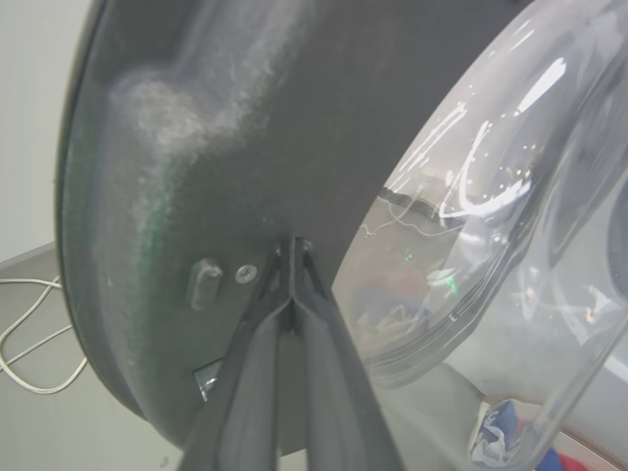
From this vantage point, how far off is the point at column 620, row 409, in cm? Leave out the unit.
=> 46.3
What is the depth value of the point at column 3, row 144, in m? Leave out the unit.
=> 0.681
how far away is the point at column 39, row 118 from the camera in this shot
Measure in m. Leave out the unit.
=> 0.691
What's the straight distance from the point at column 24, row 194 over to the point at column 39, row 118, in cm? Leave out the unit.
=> 20.4
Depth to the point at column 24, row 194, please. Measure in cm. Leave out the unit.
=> 76.0
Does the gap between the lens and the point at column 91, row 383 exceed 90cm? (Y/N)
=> N
